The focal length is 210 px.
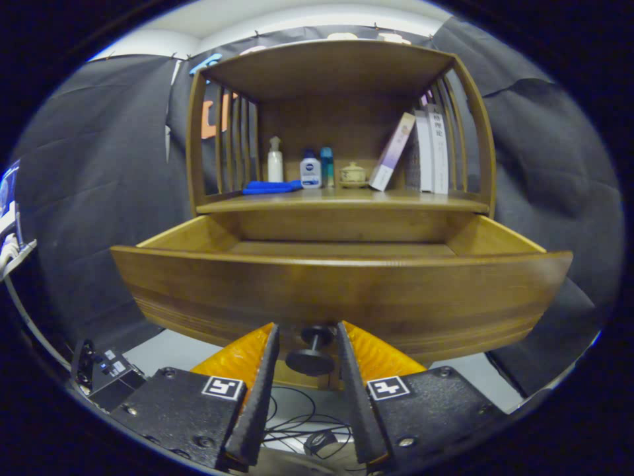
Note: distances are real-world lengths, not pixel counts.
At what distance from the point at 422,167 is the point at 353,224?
0.238 metres

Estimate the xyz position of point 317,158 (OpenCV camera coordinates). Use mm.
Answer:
(4, -282, 622)

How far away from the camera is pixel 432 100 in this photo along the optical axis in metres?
0.369

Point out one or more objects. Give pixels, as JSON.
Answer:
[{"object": "knob", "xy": [311, 350]}]

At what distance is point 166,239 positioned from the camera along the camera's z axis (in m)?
0.251

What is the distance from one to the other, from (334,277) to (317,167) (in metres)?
0.534

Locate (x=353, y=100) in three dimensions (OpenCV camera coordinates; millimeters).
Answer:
(120, -505, 532)

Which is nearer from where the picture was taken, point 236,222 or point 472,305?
point 472,305

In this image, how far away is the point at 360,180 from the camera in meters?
0.560

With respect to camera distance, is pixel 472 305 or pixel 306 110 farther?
pixel 306 110

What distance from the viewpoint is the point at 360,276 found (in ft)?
0.421

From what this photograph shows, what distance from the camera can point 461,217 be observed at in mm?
337

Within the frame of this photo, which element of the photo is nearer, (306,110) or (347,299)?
(347,299)

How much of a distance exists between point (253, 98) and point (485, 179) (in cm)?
67.7

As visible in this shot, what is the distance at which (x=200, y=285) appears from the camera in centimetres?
15.5

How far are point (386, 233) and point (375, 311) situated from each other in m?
0.326

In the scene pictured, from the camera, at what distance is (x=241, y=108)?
46.3 cm

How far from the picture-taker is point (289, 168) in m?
0.650
